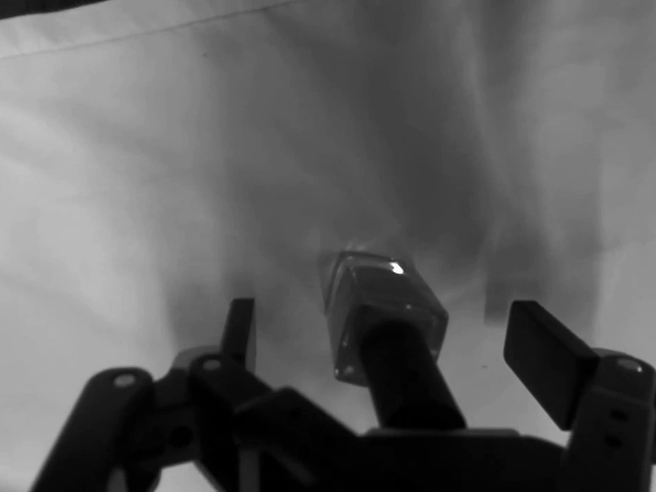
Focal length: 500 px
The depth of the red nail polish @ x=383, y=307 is 13.6cm.
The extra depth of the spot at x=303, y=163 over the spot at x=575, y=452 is 7.8cm.
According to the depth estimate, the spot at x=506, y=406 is 19.4cm from the camera.
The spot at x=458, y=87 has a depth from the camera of 16.0cm.
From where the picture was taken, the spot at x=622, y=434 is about 9.1cm away.
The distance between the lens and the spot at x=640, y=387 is 11.5cm.
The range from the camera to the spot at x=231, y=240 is 16.9cm.
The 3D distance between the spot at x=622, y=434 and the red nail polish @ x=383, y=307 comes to 6.0cm.
